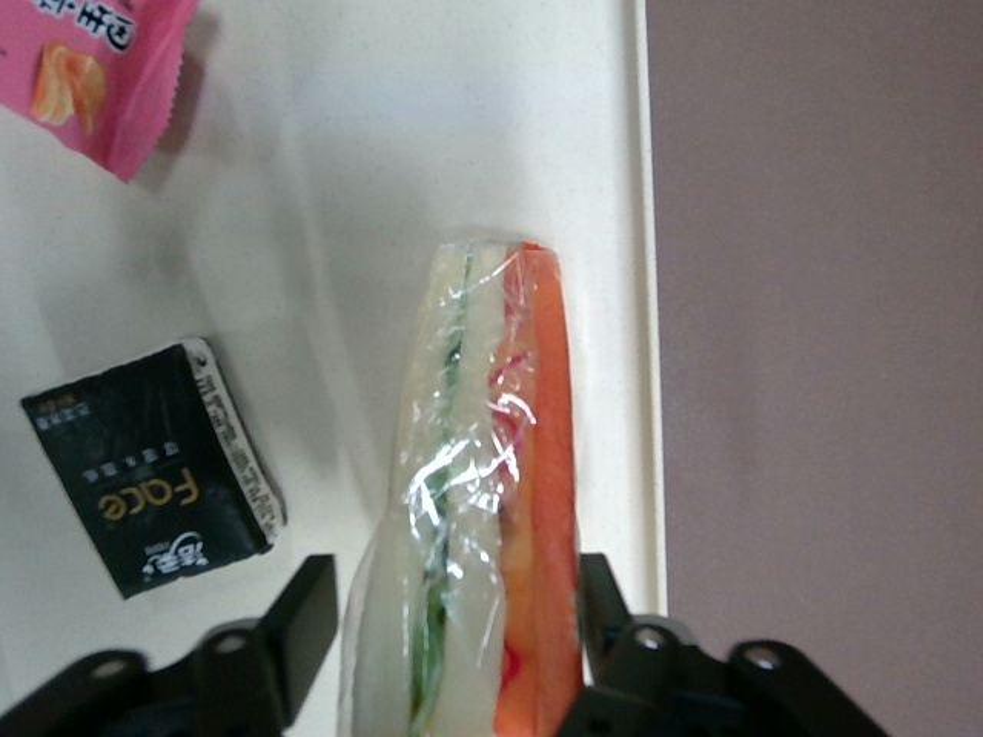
how far left-right is the sandwich at 476,508 relative to the hand
(Unit: centimetres) Answer in JSON. Use signs: + is left.
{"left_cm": -0.5}
vertical offset, wrist-cam image, gripper line to the pink snack packet at 109,60
(Unit: centimetres) Answer in JSON. Count down as positive.
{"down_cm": -13.5}
The black box at 154,489, left or right of the fingertips, and how much? (Unit: centimetres) Answer in JSON. Positive means left.
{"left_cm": 9.7}
Am I to the right of the pink snack packet at 109,60, meaning I should slide left? Answer in JSON.
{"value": true}
Side offset from my fingertips to the cream tray at 352,231? (Unit: centimetres) Answer in JSON. Count left as positive.
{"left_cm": 3.9}
From the fingertips, how far forward (along the gripper axis) is the black box at 154,489? (Unit: centimetres) Answer in JSON.
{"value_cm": 2.8}
Estimate how much forward motion is left before the fingertips draw even with the pink snack packet at 109,60. (Unit: centimetres) Answer in JSON.
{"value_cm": 2.0}
